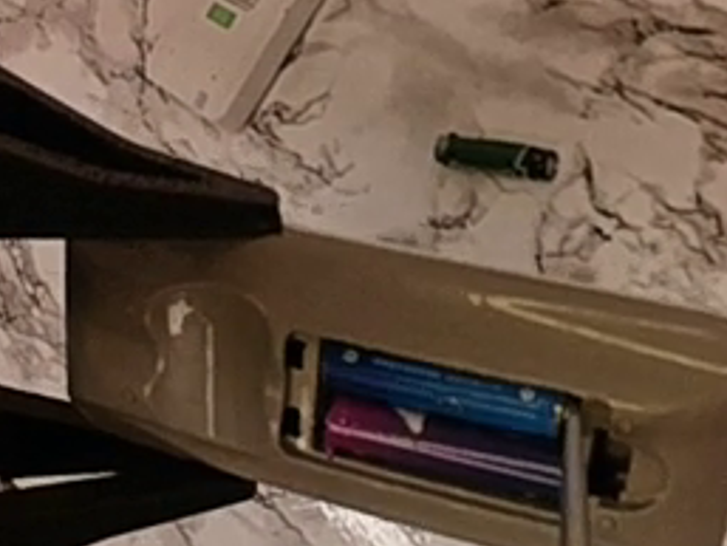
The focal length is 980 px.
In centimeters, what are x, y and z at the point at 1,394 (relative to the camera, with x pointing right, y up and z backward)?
(-8.2, -2.6, -20.9)

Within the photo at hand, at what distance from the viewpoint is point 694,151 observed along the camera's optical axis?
298mm

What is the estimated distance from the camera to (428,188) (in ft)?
1.12

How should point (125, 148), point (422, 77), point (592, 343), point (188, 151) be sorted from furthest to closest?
point (188, 151) > point (422, 77) > point (125, 148) > point (592, 343)

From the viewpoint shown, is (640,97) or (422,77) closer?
(640,97)

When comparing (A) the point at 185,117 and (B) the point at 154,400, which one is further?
(A) the point at 185,117

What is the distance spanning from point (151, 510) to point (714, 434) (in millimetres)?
105

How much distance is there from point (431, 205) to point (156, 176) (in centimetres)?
17.6

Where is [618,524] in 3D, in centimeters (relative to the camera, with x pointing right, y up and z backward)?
(4.1, -4.1, -15.1)

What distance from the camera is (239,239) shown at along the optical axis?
171 mm

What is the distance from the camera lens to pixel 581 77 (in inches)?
12.60

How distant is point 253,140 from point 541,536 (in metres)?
0.26

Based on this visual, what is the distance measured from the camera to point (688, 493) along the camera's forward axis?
146 mm

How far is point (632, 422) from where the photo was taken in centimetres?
14.7

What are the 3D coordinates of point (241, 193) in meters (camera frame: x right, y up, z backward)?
(-0.022, 0.014, -0.172)

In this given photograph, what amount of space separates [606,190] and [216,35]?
168mm

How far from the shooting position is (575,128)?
0.32 m

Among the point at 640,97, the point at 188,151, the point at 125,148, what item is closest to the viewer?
the point at 125,148

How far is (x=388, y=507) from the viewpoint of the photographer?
0.555 ft

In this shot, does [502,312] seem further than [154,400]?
No

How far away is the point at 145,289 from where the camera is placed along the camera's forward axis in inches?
7.00

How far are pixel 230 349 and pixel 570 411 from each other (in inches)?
2.38

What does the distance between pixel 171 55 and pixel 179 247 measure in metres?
0.23
